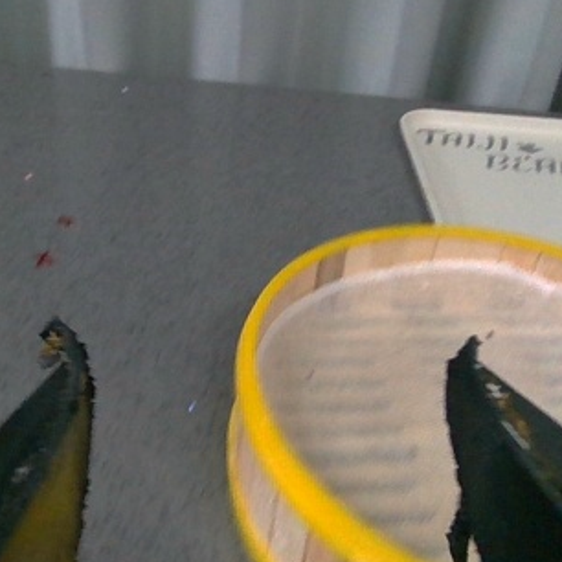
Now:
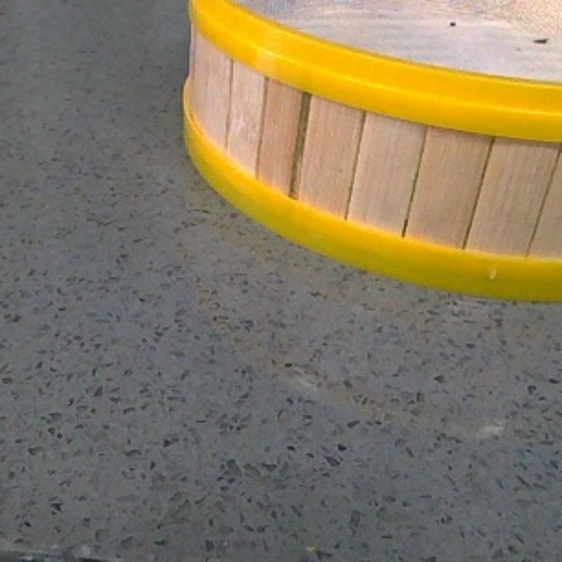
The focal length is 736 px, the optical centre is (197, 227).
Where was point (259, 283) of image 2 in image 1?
out of view
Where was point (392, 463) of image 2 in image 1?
out of view
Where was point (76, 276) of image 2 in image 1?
out of view
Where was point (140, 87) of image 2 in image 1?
[186, 392]
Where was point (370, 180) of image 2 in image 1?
out of view
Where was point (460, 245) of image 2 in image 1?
out of view
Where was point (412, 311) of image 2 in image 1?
out of view
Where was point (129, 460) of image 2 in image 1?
out of view
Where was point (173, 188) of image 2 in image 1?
out of view
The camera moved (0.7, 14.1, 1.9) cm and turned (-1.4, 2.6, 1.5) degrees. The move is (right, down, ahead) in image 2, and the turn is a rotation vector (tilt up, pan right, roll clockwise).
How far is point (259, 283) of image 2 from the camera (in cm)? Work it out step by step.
Same point in image 1: out of view, so can't triangulate
Depth by eye ≈ 22.3 cm
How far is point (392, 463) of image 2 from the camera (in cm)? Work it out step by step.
Same point in image 1: out of view, so can't triangulate
Depth by eye ≈ 16.7 cm
